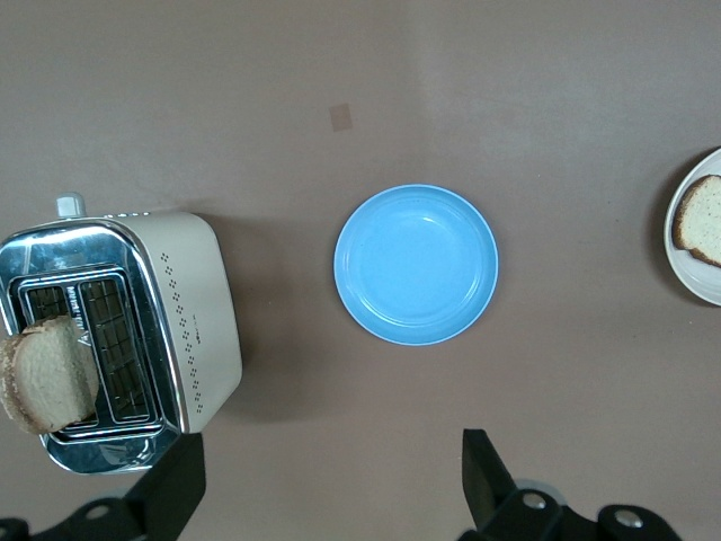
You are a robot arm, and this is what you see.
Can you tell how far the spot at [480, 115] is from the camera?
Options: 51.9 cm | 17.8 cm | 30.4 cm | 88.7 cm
51.9 cm
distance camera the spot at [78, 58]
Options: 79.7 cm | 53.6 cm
53.6 cm
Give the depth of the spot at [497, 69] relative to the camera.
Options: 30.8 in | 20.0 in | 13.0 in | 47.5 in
20.0 in
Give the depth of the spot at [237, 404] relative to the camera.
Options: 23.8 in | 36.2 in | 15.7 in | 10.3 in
23.8 in
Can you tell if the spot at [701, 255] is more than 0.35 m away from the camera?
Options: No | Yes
Yes
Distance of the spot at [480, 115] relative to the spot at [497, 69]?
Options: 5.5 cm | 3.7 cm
5.5 cm
